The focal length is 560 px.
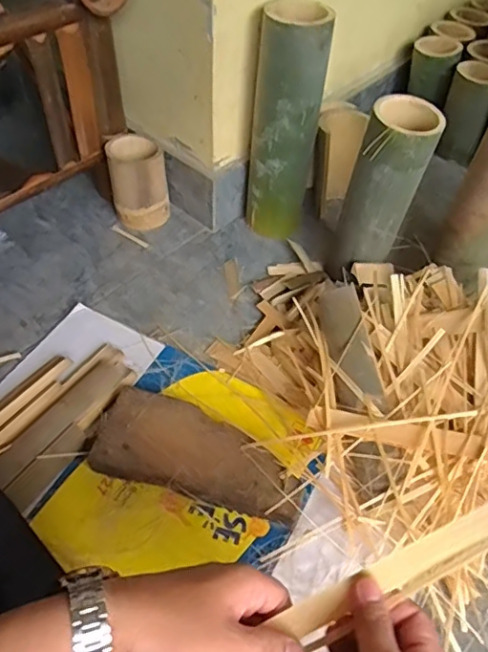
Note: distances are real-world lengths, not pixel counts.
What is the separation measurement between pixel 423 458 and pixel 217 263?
43.3cm

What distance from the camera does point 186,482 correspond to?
61.2 centimetres

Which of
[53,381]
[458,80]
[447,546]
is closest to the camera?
[447,546]

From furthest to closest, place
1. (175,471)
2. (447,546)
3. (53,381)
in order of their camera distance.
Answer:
(53,381) > (175,471) > (447,546)

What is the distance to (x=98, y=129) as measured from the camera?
856mm

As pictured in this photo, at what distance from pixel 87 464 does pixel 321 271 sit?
0.445 m

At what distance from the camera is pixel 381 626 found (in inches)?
14.07

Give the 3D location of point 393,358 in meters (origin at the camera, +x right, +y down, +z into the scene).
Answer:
(0.182, 0.040, 0.680)

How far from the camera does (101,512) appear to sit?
614 mm

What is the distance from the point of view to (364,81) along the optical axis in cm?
107.2

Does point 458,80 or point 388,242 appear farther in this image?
point 458,80

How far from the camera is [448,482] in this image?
1.925ft

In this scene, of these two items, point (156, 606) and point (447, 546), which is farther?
point (447, 546)

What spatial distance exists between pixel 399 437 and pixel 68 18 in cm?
65.4

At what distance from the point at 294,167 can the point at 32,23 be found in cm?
38.5

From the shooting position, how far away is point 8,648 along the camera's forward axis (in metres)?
0.314

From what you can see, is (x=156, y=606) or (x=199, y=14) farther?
(x=199, y=14)

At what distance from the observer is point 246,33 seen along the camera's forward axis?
751mm

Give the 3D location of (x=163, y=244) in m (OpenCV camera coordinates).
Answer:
(-0.128, -0.130, 0.903)

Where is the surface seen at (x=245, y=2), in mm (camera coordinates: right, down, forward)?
(3, -414, 725)

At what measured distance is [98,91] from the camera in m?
0.815

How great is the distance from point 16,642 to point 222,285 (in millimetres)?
584

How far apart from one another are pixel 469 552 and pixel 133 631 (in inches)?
9.16
